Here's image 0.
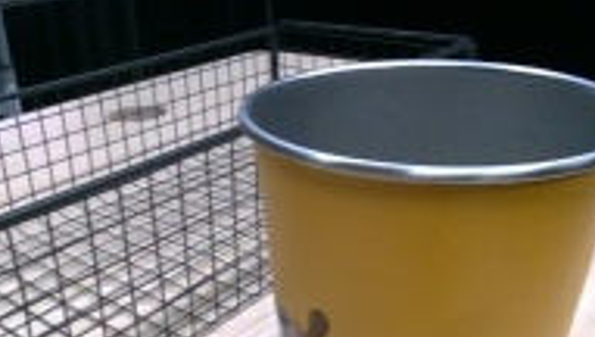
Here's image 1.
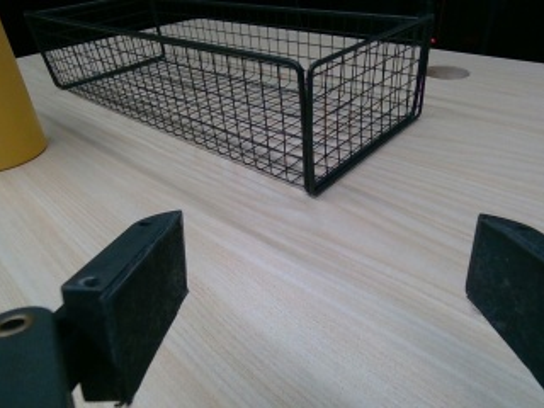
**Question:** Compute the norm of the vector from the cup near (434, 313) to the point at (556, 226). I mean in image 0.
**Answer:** 2.7 centimeters.

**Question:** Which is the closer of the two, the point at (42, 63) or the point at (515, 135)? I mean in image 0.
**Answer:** The point at (515, 135).

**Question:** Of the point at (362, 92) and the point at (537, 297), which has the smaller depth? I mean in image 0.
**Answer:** The point at (537, 297).

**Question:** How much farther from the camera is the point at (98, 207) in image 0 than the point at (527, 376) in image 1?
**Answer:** 25.2 centimeters.

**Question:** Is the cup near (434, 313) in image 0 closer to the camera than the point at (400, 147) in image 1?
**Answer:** Yes.

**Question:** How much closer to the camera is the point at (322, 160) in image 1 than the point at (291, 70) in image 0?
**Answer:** 42.9 centimeters.

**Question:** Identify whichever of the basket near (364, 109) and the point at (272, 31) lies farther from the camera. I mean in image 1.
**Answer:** The point at (272, 31).

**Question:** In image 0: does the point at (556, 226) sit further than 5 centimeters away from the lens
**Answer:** Yes.

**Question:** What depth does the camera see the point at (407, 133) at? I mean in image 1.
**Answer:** 28.0 centimeters.

